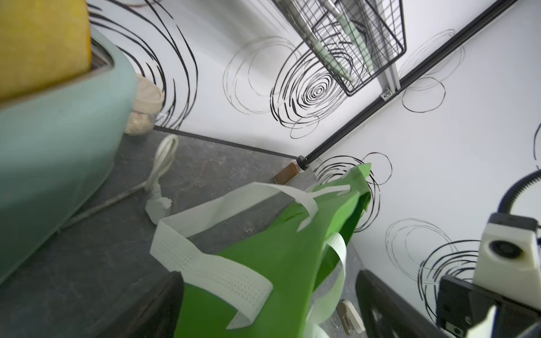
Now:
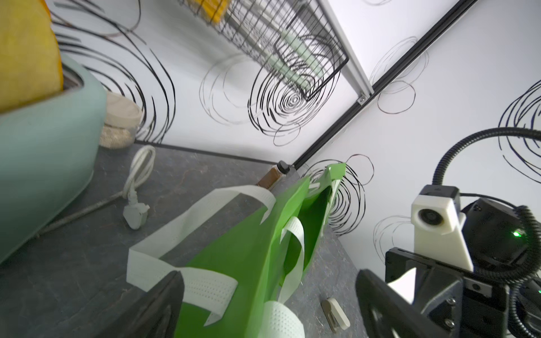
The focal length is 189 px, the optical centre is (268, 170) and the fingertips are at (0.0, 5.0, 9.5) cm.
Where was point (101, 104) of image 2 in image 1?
[131, 88]
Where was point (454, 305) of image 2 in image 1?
out of view
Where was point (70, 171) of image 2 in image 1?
[93, 160]
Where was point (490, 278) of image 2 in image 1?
out of view
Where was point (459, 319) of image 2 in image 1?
out of view
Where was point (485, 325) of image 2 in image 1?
out of view
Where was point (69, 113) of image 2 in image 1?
[99, 97]
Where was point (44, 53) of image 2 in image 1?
[73, 24]
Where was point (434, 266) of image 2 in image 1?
[504, 303]
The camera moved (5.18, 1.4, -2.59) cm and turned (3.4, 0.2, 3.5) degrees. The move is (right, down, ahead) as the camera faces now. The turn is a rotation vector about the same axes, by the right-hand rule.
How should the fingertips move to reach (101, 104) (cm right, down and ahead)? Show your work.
Same point in image 1: (131, 88)
Lens distortion: small
Corrected for the turn = (131, 88) rotated by (-3.4, -0.2, -3.5) degrees = (129, 109)
Disparity in x = 129 − 101 = 28 px
Pixels from centre = 129 − 268 = -139 px
Depth = (focal length × move right − pixels from centre × move ahead) ÷ disparity = (189 × 5.18 − (-139) × (-2.59)) ÷ 28 = (979.02 − 360.01) ÷ 28 = 619.01 ÷ 28 = 22.1 cm
Right of the camera ≈ -19.5 cm
Down from the camera ≈ -7.3 cm
From the fingertips = (right, down, depth) − fingertips = (-19.5, -7.3, 22.1) − (0.0, 5.0, 9.5) = (-19.5, -12.3, 12.6) cm
Would closing now pinch that exact spot? no
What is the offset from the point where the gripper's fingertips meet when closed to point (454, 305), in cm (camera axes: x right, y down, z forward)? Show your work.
Same point in image 1: out of view, so can't triangulate
Depth by eye ≈ 18.4 cm
Right of the camera ≈ 18.2 cm
Down from the camera ≈ 12.3 cm
From the fingertips = (right, down, depth) − fingertips = (18.2, 12.3, 18.4) − (0.0, 5.0, 9.5) = (18.2, 7.3, 8.9) cm
Would closing now pinch that exact spot? no
